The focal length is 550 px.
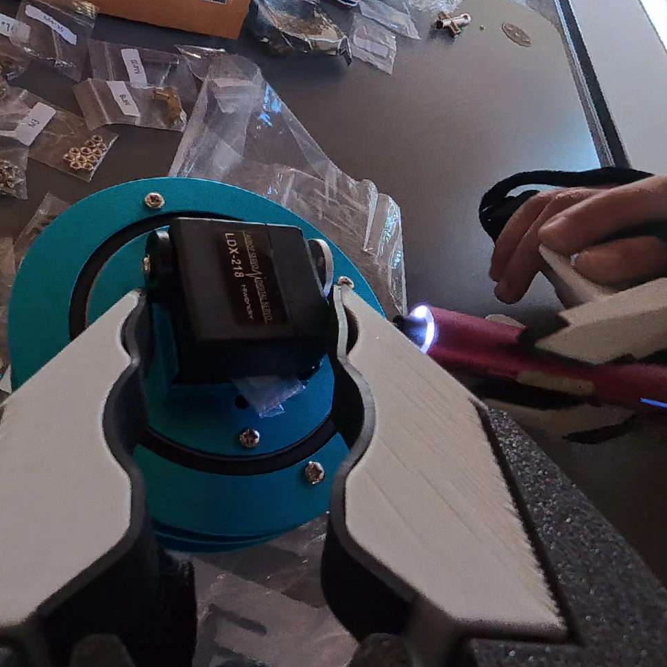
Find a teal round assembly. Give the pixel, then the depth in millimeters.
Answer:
(216,472), 137 millimeters

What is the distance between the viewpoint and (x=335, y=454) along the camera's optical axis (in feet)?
0.509

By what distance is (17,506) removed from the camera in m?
0.069

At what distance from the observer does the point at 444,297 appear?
13.25 inches

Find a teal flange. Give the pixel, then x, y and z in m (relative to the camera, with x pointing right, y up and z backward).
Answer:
[46,258], at (-0.082, 0.020, -0.145)

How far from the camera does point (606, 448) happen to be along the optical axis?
1.092 ft

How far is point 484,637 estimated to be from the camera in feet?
0.210

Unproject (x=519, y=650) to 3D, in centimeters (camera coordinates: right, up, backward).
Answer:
(1.9, -3.5, -6.3)

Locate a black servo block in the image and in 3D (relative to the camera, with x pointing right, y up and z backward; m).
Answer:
(245,308), at (-0.023, 0.005, -0.134)

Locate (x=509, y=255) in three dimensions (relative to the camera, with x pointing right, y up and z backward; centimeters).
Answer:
(8.0, 3.6, -28.6)

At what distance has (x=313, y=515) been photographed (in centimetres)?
14.5

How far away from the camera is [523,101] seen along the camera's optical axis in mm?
527

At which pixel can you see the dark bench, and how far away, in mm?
[480,130], 465 mm

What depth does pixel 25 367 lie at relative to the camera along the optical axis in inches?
5.04
